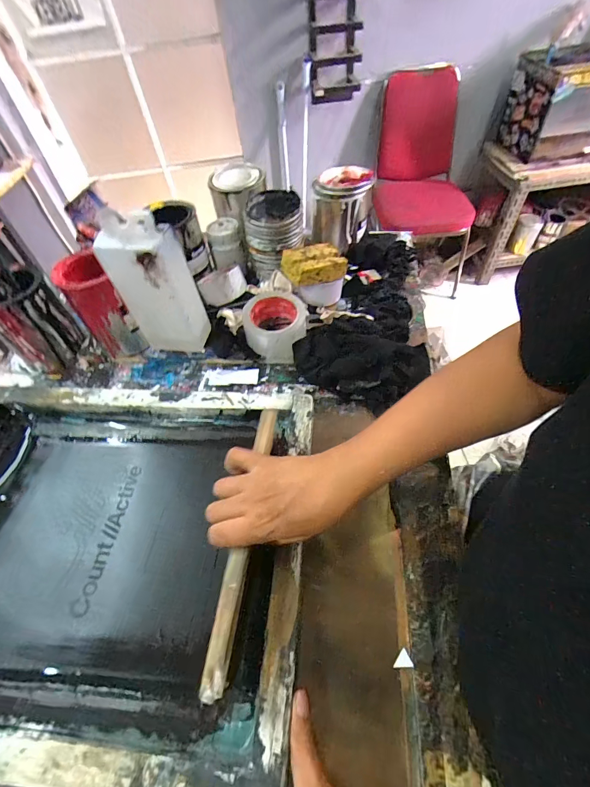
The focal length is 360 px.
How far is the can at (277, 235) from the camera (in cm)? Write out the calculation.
Edge pixels: (261, 191), (269, 277)
True span ≈ 16.0 cm
Span in pixels = √((269 − 261)² + (277 − 191)²) = 86 px
Distance from the camera = focal length × true span / span in pixels = 360 × 16.0 / 86 = 67.0 cm
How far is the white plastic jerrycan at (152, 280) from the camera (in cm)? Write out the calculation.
Edge pixels: (106, 207), (192, 352)
True span ≈ 25.8 cm
Span in pixels = √((192 − 106)² + (352 − 207)²) = 169 px
Distance from the camera = focal length × true span / span in pixels = 360 × 25.8 / 169 = 55.0 cm
